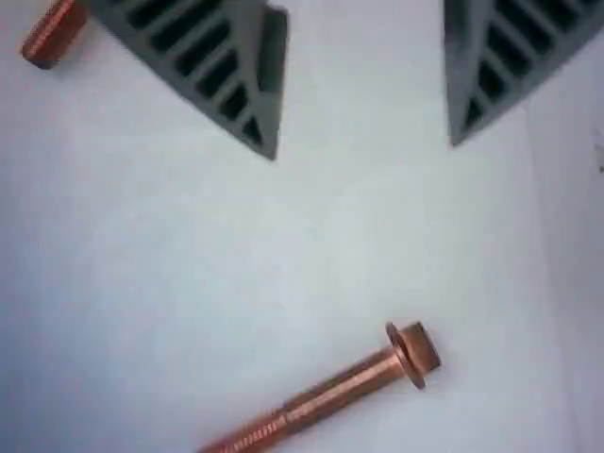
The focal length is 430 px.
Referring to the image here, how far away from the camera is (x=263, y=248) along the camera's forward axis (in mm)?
273

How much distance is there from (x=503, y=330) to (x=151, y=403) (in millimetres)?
217

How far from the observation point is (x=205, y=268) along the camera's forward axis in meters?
0.28

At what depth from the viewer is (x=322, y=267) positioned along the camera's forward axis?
0.27 m

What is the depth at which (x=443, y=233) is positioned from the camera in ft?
0.85

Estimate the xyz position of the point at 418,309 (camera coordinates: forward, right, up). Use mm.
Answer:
(257, 70, -51)

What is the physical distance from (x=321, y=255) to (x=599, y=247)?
0.16m

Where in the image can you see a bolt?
[330,392]

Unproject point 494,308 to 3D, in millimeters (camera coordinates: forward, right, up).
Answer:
(249, 112, -49)

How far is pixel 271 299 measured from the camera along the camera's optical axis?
0.27 metres

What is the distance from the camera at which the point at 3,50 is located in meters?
0.32

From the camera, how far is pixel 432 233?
0.26 meters

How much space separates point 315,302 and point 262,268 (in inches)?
1.56

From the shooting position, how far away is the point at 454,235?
0.845 ft

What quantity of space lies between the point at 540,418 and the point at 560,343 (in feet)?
0.14
